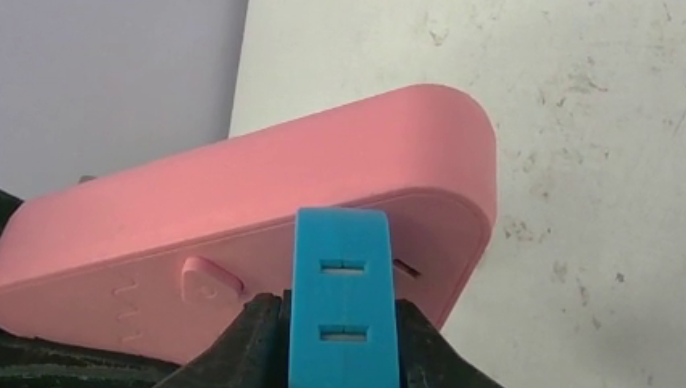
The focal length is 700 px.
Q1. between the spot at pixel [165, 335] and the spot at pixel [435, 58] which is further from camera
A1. spot at pixel [435, 58]

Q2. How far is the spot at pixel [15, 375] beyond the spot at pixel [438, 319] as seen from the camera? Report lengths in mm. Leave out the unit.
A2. 24

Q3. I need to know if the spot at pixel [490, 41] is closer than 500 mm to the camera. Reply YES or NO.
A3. YES.

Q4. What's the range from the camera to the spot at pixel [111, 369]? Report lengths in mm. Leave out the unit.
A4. 186

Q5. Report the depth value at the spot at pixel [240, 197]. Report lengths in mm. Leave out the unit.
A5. 150

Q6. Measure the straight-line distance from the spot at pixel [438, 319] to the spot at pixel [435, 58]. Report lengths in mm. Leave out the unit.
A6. 281

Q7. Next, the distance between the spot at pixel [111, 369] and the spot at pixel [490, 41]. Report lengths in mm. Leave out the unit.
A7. 264

